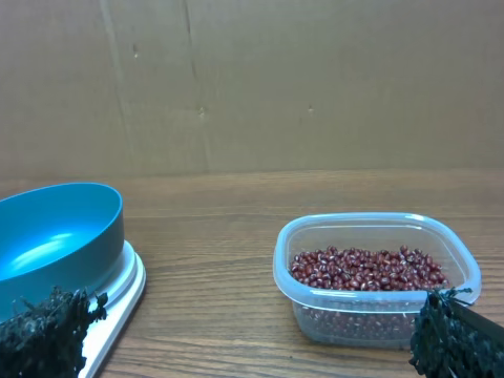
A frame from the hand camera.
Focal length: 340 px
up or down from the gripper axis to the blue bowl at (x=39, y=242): down
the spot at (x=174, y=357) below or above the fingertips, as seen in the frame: below
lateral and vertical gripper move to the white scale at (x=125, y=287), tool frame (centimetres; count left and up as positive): 13.0, -15.6
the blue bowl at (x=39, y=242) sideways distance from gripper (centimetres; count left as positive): 24.8
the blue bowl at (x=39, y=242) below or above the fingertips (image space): above
